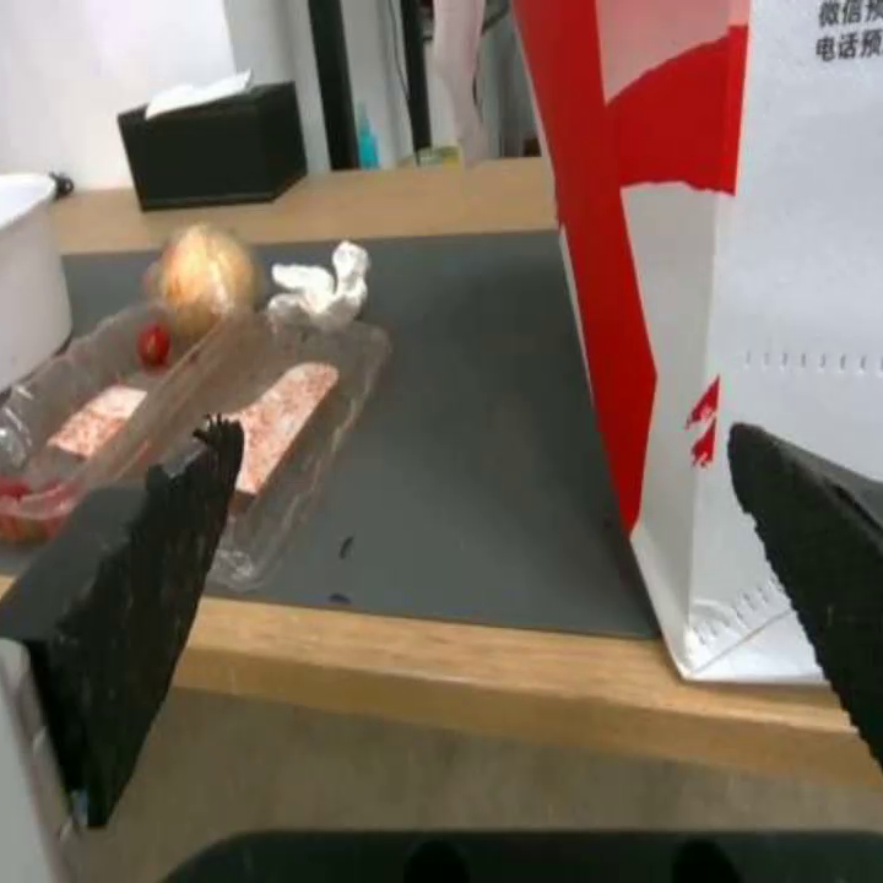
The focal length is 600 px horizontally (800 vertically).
Along the camera's viewing axis, the takeout bag is 16.4 centimetres out.
Of the two, the white tissue at (330, 302) and the black tissue box, the farther is the black tissue box.
The true length of the black tissue box, not its pixel size, is 24.2 centimetres.
